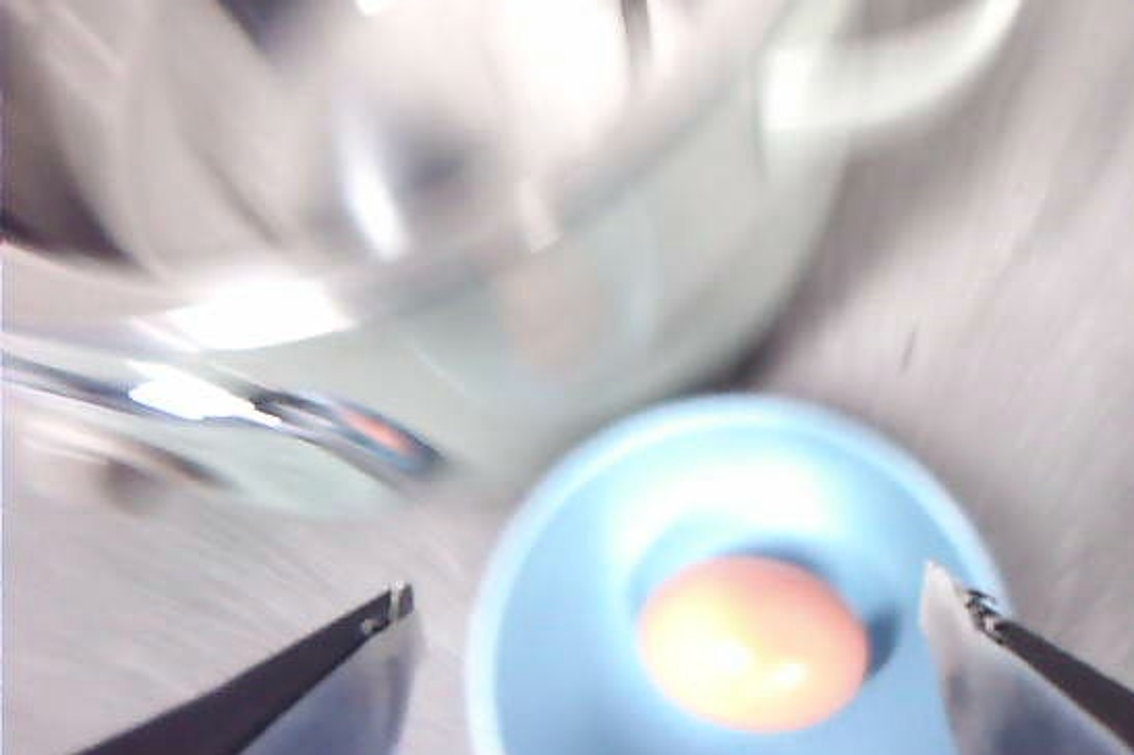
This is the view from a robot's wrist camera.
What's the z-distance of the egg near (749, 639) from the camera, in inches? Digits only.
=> 8.8
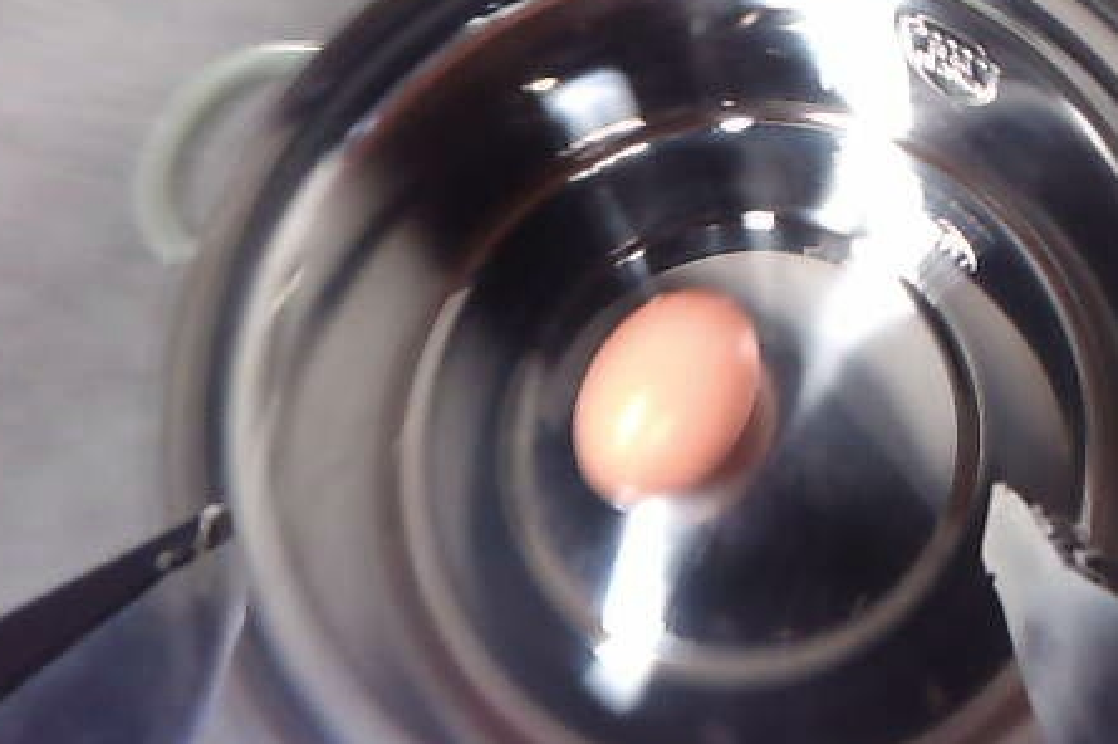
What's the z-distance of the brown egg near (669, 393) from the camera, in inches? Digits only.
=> 10.9
